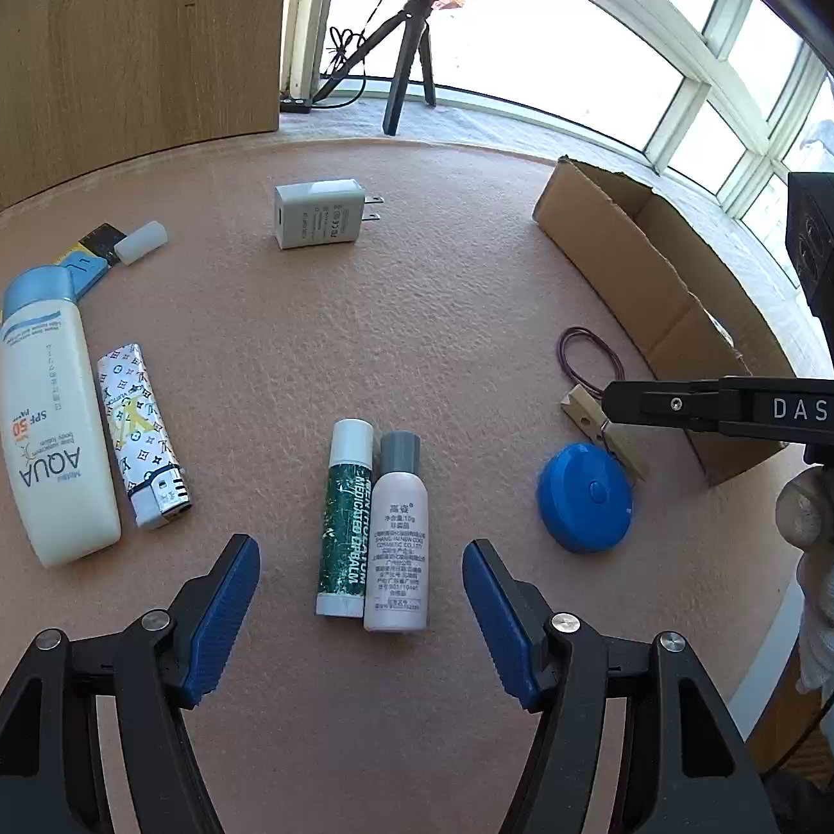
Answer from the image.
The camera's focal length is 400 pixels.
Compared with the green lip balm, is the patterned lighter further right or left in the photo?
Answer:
left
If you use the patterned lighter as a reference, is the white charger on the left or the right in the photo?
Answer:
right
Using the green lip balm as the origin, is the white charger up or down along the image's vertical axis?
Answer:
up
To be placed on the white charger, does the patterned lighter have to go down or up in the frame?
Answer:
up
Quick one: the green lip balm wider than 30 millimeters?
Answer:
no
